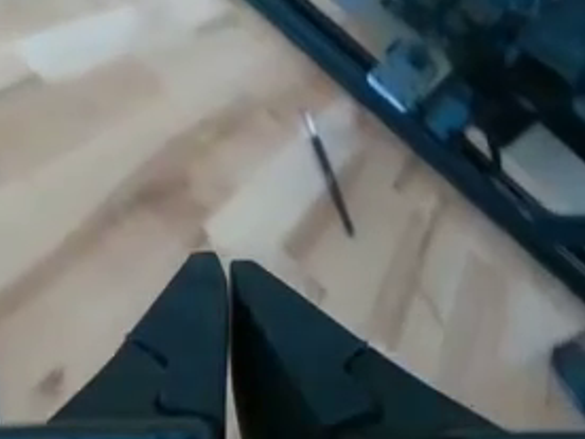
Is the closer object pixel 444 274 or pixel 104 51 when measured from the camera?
pixel 104 51

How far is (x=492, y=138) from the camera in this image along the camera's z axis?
0.790 metres

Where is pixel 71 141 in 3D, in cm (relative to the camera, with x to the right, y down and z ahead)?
(-13.4, -4.7, 39.9)

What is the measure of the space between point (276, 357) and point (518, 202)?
665 mm

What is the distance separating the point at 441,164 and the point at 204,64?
0.878 feet

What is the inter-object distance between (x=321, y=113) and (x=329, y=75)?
85 mm

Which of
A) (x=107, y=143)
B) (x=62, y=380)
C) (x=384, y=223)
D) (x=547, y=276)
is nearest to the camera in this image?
(x=62, y=380)

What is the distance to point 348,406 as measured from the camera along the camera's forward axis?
0.215 feet

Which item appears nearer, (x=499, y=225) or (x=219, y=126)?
(x=219, y=126)

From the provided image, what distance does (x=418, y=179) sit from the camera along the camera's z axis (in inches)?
26.22

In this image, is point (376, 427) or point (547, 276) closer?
point (376, 427)

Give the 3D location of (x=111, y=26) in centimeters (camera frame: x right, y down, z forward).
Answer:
(-13.9, -14.8, 50.5)

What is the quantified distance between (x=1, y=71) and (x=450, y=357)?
0.359 m

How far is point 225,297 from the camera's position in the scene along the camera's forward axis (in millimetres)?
90

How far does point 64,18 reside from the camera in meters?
0.473

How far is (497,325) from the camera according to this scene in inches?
22.82

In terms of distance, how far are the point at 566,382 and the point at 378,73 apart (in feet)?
1.068

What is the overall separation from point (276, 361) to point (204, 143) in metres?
0.419

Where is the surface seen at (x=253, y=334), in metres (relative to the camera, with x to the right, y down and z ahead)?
(-0.005, 0.014, 0.086)

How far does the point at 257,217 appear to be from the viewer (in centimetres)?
47.0

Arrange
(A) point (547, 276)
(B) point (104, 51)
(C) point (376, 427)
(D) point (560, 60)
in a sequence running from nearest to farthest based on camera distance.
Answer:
(C) point (376, 427) → (B) point (104, 51) → (D) point (560, 60) → (A) point (547, 276)

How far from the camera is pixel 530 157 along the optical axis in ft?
2.949

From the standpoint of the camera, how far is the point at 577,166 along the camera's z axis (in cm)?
98.9
